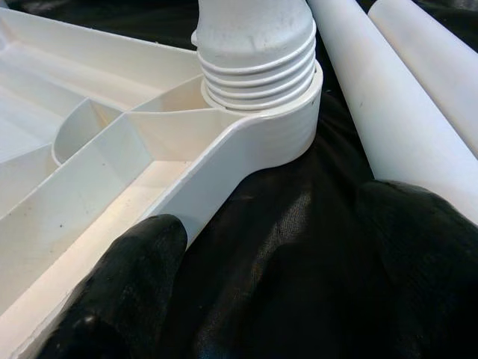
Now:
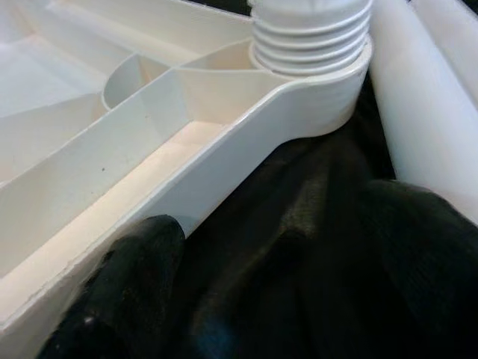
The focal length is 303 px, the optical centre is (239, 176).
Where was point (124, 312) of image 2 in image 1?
on the gripper
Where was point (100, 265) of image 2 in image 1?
on the gripper
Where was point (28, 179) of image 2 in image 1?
out of view
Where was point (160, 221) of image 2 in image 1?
on the gripper
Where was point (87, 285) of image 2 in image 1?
on the gripper
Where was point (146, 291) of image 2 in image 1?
on the gripper
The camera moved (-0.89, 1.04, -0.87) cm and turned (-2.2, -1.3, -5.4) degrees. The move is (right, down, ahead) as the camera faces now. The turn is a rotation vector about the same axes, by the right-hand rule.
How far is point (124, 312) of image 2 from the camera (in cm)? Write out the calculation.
Match in image 1: it moves with the camera, so can't triangulate
Depth by eye ≈ 6.2 cm
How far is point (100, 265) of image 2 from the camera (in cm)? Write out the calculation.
Match in image 1: it moves with the camera, so can't triangulate
Depth by eye ≈ 6.9 cm
